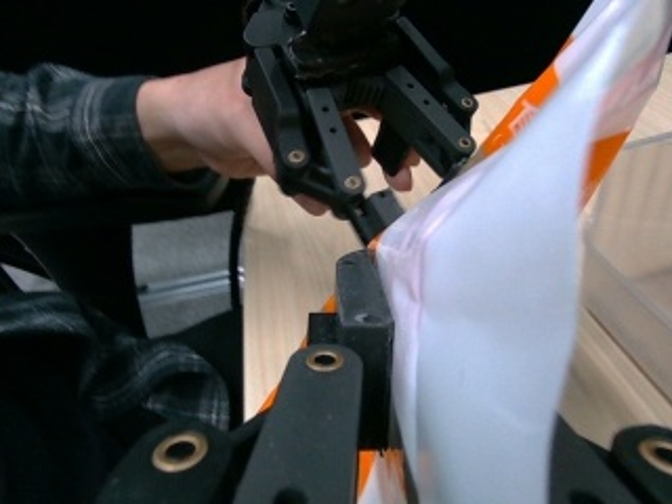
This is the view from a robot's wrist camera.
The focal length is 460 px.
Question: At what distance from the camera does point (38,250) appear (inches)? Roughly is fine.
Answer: 17 inches.

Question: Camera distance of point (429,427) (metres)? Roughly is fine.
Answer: 0.07 metres.

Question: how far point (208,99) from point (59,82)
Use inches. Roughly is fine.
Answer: 6 inches.

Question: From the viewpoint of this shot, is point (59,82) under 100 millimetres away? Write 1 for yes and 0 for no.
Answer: 0

